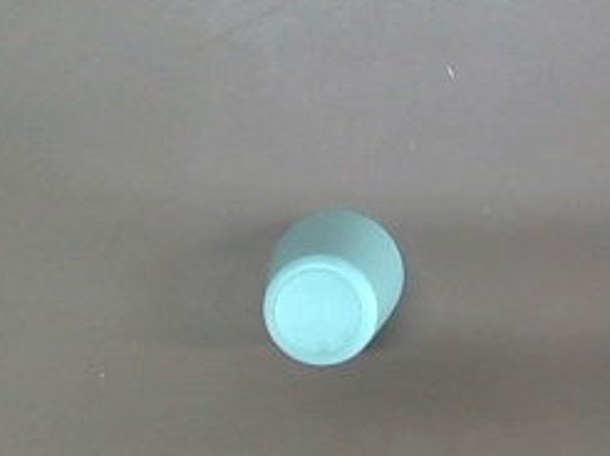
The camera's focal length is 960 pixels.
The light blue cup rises 0.09 metres from the table.
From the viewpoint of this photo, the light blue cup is 0.47 metres away.
